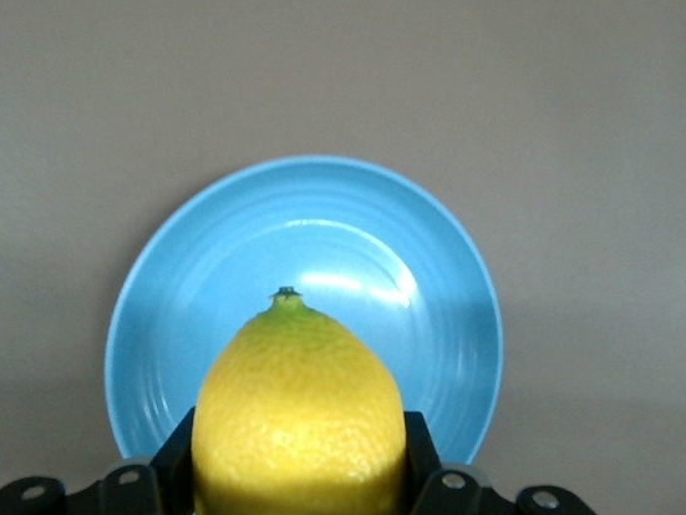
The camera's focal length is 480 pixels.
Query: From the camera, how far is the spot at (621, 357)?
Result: approximately 32.5 cm
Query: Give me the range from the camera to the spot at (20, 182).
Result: approximately 21.5 cm
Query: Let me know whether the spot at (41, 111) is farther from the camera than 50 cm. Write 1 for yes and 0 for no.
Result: 0
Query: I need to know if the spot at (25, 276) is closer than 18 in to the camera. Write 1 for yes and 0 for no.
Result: 1
